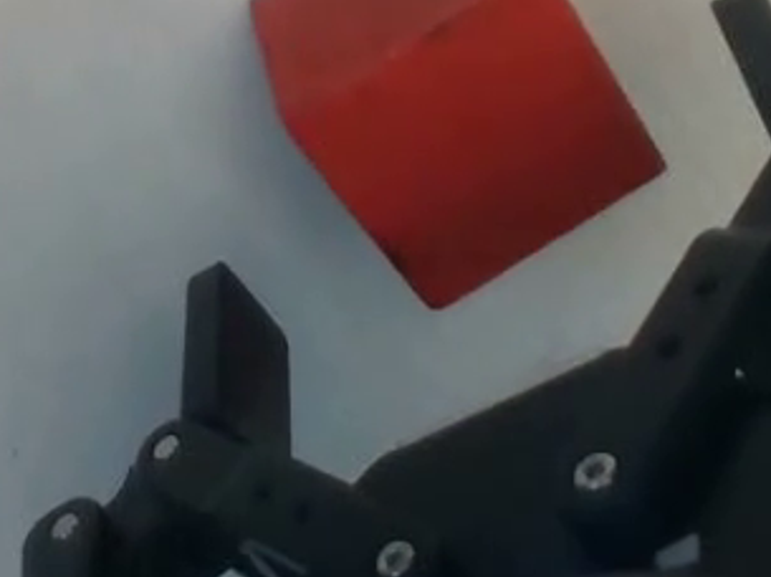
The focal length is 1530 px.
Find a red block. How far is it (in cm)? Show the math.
Pixel: (451, 97)
Edge pixels: (316, 165), (569, 7)
Size in pixels = sqrt((569 - 316)^2 + (165 - 7)^2) = 298 px
Actual size ≈ 4.7 cm
Depth = focal length * actual size / size in pixels = 1530 * 4.7 / 298 = 24.1 cm
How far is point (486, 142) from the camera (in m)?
0.252
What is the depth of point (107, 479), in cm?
35.2
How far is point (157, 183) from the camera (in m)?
0.307
